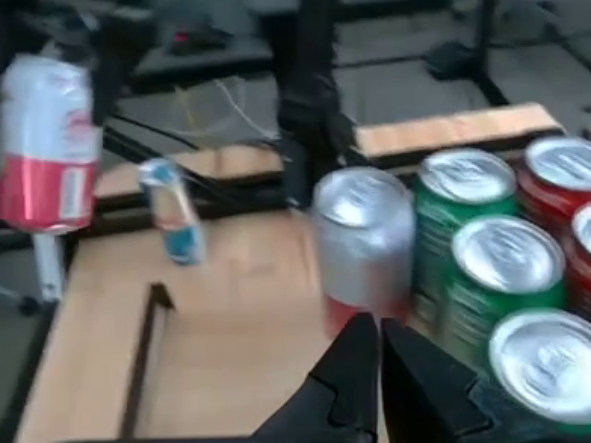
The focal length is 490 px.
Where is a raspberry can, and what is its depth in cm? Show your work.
Pixel: (46, 144)
Endpoints: (47, 233), (51, 59)
Size in the image = sqrt((51 - 47)^2 + (233 - 59)^2) = 174 px
Physical size ≈ 12.3 cm
Distance = focal length * physical size / size in the image = 490 * 12.3 / 174 = 34.6 cm
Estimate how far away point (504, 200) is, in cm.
28.9
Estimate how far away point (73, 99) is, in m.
0.34
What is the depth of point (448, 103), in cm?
252.3
